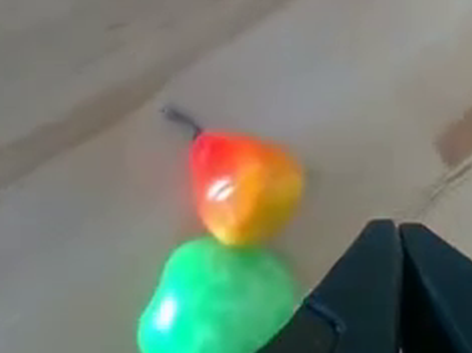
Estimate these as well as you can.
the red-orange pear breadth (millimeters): 32
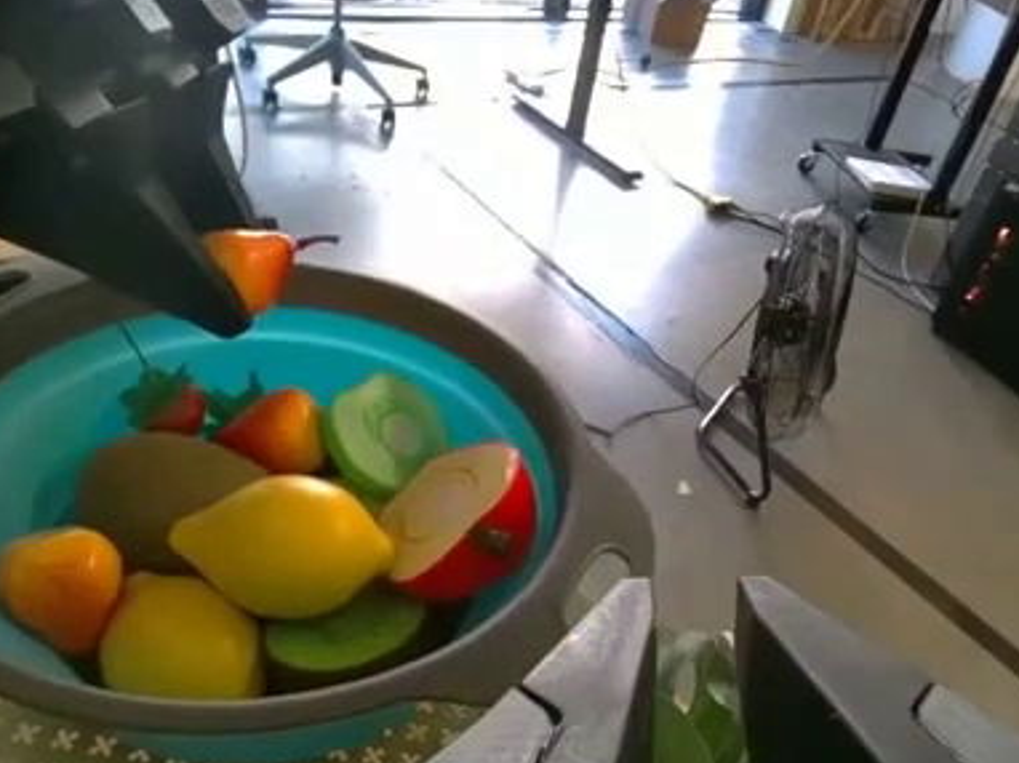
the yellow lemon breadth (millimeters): 47
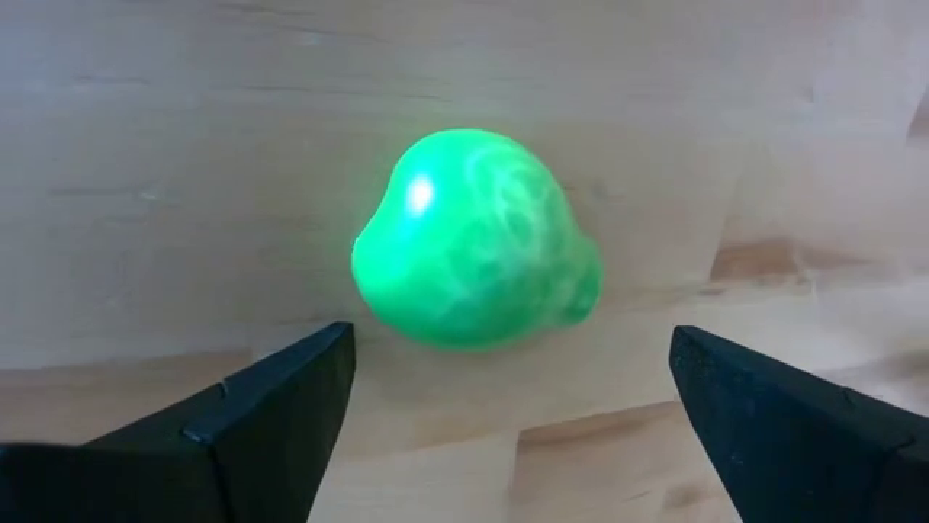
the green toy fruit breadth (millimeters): 44
